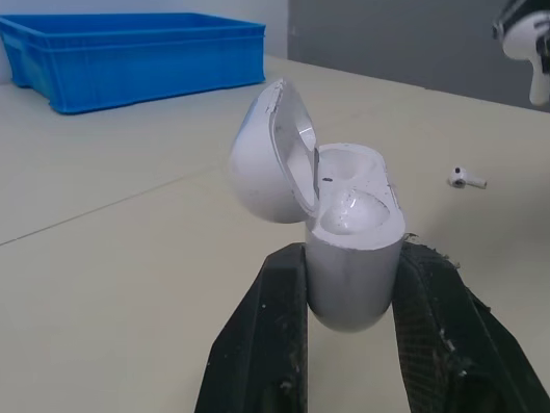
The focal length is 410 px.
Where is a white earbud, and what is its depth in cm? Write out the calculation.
Pixel: (460, 178)
Endpoints: (450, 174), (478, 187)
Apparent span = √((478 - 450)² + (187 - 174)²) = 31 px
Real span ≈ 2.6 cm
Distance from the camera = focal length · real span / apparent span = 410 · 2.6 / 31 = 34.4 cm
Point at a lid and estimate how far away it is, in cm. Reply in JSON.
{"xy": [272, 160], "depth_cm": 8.3}
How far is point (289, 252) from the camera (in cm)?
8.7
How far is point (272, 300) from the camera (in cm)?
7.1
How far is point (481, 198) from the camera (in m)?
0.320
